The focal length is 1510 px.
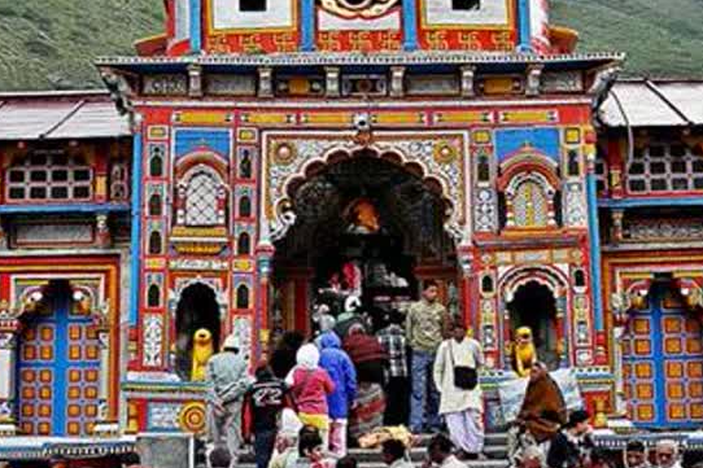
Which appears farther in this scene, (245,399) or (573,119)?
(573,119)

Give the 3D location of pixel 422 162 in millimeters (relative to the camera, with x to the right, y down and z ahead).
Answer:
(1095, -1105, 23326)

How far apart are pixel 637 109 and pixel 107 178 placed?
9085 millimetres

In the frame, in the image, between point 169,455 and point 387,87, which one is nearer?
point 169,455

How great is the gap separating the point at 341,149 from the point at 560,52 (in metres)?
4.13

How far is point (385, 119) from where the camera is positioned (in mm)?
23402

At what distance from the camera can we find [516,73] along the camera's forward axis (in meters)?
23.3

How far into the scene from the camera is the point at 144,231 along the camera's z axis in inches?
904

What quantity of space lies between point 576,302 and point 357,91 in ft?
15.4

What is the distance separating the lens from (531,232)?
23.2 m

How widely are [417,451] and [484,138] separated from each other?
17.8 feet

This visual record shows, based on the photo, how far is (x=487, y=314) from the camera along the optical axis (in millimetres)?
23040

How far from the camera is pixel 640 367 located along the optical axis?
25.0 meters

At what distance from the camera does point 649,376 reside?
985 inches

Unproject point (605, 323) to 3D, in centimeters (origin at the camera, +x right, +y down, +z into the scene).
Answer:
(412, 146, 2447)

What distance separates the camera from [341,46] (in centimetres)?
2380

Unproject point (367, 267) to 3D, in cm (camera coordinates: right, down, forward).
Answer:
(29, 60, 2683)

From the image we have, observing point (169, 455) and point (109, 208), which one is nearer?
point (169, 455)

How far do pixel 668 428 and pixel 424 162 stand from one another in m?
6.10

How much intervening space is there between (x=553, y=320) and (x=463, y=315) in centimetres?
149

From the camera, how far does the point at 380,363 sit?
2027cm
